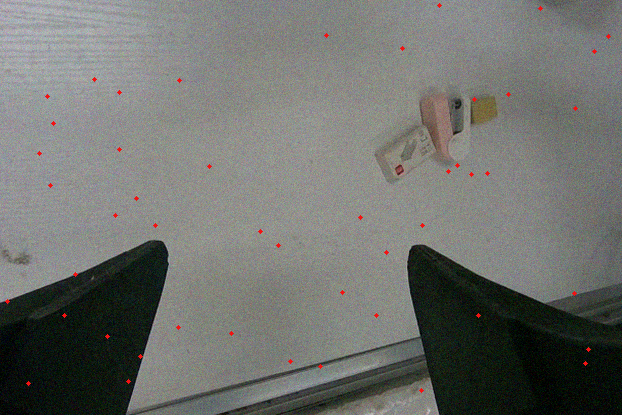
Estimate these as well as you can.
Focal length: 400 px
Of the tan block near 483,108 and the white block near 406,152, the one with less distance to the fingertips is the white block.
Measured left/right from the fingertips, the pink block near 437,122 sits 132mm to the right.
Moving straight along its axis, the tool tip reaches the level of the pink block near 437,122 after 214mm.
